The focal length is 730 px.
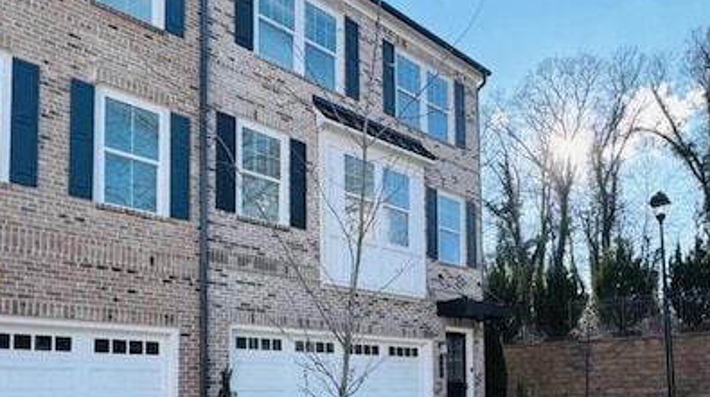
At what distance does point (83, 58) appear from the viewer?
10.6 m

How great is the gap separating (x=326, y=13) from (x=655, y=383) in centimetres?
1284

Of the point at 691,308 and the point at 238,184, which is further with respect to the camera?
the point at 691,308

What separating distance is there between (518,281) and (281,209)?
1422cm

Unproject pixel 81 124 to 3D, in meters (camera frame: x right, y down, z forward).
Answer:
(-3.78, -1.01, 10.32)

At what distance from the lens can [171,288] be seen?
10.9m

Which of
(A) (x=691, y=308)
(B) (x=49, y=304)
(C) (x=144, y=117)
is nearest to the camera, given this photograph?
(B) (x=49, y=304)

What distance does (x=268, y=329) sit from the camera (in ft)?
40.2

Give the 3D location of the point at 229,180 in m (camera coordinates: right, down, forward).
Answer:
(-2.07, -0.29, 12.15)

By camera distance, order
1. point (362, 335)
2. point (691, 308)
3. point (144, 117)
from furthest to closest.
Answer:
1. point (691, 308)
2. point (362, 335)
3. point (144, 117)

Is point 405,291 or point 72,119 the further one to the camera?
point 405,291

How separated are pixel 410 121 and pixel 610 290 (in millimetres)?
10094

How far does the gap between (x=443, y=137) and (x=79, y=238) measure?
10.1m

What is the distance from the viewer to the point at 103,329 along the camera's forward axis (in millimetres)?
10104

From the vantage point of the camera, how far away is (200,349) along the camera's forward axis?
11036mm

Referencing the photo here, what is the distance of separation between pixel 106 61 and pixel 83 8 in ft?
2.60

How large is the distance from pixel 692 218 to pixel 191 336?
25654 millimetres

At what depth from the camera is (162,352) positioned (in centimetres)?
1075

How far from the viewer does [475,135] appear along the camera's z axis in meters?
19.1

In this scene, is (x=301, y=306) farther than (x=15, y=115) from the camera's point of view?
Yes

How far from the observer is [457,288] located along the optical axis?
56.6 ft

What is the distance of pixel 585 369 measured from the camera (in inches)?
807

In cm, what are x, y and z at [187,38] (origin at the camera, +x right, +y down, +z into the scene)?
(-269, -257, 1202)
